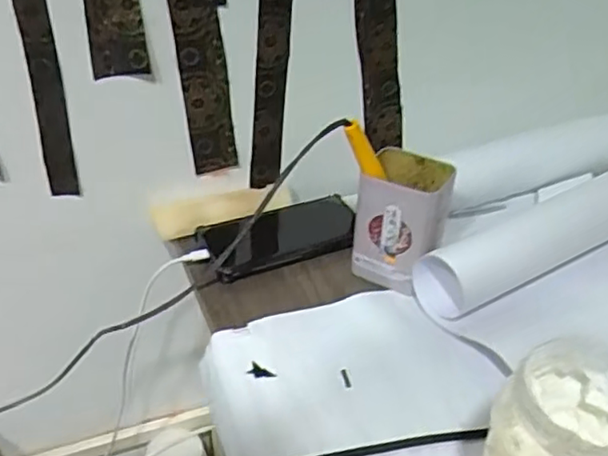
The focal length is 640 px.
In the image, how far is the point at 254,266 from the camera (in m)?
0.613

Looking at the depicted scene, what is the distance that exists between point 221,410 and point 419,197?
24.1 cm

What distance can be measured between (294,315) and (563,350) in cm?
27.8

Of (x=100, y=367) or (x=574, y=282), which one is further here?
(x=100, y=367)

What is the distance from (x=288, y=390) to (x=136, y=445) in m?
0.427

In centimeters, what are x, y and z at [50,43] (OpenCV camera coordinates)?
(-22.2, -16.1, 56.0)

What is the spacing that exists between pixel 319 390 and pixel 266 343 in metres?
0.060

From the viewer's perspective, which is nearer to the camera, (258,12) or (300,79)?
(258,12)

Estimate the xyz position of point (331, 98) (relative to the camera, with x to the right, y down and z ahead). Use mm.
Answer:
(28, -133, 661)

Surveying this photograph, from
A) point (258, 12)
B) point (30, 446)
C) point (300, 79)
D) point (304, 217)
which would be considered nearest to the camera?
point (258, 12)

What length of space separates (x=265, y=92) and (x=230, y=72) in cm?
4.5

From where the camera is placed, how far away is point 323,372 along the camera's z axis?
52.0 centimetres

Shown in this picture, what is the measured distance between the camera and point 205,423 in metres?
0.863

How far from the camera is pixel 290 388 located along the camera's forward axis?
1.681 feet

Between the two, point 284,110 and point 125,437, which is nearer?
point 284,110

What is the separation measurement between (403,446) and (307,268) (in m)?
0.214

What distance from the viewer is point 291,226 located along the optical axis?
70.4cm

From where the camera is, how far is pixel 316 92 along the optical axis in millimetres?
653

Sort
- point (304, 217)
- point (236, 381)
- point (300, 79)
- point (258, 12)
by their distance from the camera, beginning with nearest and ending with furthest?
point (236, 381) → point (258, 12) → point (300, 79) → point (304, 217)

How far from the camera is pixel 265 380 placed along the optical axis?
0.516 m

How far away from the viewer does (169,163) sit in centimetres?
71.0

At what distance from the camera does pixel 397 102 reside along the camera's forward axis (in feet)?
2.278

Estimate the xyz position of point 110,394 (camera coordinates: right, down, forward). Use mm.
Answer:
(-235, 203, 780)
